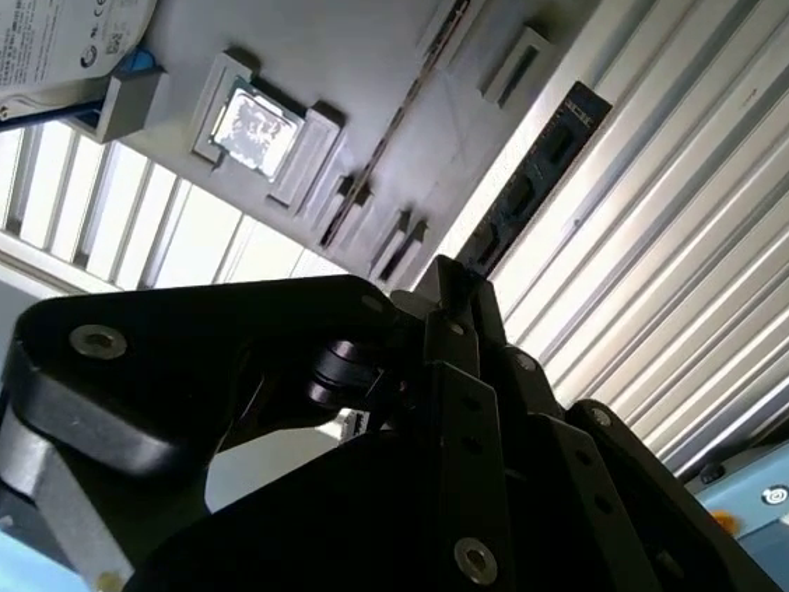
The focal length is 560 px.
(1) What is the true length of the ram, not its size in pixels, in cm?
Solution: 5.4 cm
